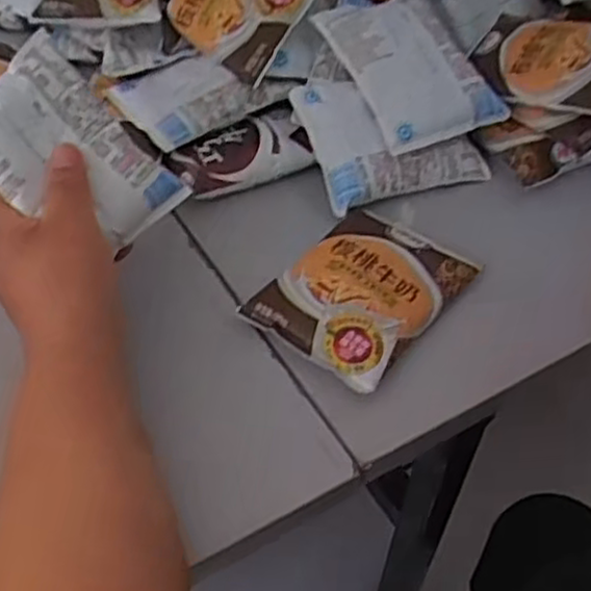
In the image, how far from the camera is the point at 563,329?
1.632 feet

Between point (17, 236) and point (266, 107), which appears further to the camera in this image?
point (266, 107)

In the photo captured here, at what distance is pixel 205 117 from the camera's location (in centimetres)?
56.4

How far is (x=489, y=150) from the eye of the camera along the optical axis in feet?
1.917

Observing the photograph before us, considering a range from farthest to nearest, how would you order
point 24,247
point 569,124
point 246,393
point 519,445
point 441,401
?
point 519,445, point 246,393, point 569,124, point 441,401, point 24,247

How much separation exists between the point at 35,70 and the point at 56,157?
0.052 m

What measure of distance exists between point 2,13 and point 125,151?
301mm

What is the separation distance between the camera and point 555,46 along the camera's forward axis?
0.586 metres

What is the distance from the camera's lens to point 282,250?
2.010ft

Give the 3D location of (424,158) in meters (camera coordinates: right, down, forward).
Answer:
(0.090, -0.095, 0.559)

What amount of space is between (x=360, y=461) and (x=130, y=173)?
8.47 inches

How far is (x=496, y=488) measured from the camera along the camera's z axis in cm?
77.7

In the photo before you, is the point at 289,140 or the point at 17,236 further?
the point at 289,140

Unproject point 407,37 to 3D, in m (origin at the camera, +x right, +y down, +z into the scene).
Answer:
(0.078, -0.181, 0.565)

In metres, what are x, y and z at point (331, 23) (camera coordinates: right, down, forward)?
(0.026, -0.195, 0.574)

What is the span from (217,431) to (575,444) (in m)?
0.338

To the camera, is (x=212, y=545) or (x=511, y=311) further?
(x=212, y=545)

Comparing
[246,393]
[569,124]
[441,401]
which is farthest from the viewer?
[246,393]

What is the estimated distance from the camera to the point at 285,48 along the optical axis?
58.1 cm

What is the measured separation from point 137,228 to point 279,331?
0.347 ft

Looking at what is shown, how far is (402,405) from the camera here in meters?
0.458

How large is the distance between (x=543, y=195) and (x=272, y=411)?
28.9 cm

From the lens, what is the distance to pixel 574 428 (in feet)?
2.433
